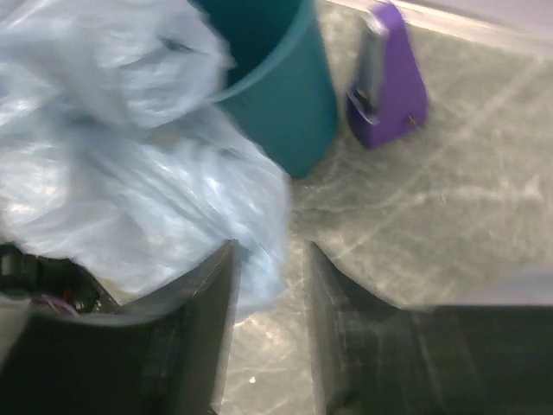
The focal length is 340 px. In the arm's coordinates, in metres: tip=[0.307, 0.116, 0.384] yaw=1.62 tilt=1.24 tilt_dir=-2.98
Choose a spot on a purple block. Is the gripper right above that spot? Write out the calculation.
Purple block: at (389, 95)
Spot straight below the gripper: (365, 303)
Gap right in the image: about 0.065 m
Gap up in the image: about 0.256 m
Image right, in the arm's axes = (cos(yaw), sin(yaw)) = (cos(1.62), sin(1.62)) = (-0.049, 0.999)
Image up, in the arm's axes = (-sin(yaw), cos(yaw)) = (-0.999, -0.049)
Move = gap right * image right + gap up * image up = 0.065 * (-0.049, 0.999) + 0.256 * (-0.999, -0.049) = (-0.259, 0.052) m
New position = tip + move = (0.307, 0.116) + (-0.259, 0.052) = (0.048, 0.168) m
Distance to move = sqrt((-0.259)^2 + 0.052^2) = 0.264 m
Lined up (within 0.02 m)? 0.264 >= 0.02, so no
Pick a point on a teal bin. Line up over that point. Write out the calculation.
Teal bin: at (279, 97)
Spot straight below the gripper: (365, 303)
Gap right in the image: about -0.046 m
Gap up in the image: about 0.191 m
Image right, in the arm's axes = (cos(yaw), sin(yaw)) = (cos(1.62), sin(1.62)) = (-0.049, 0.999)
Image up, in the arm's axes = (-sin(yaw), cos(yaw)) = (-0.999, -0.049)
Move = gap right * image right + gap up * image up = -0.046 * (-0.049, 0.999) + 0.191 * (-0.999, -0.049) = (-0.189, -0.055) m
New position = tip + move = (0.307, 0.116) + (-0.189, -0.055) = (0.118, 0.061) m
Distance to move = sqrt((-0.189)^2 + (-0.055)^2) = 0.197 m
Lined up to begin with (within 0.02 m)? 0.197 >= 0.02, so no
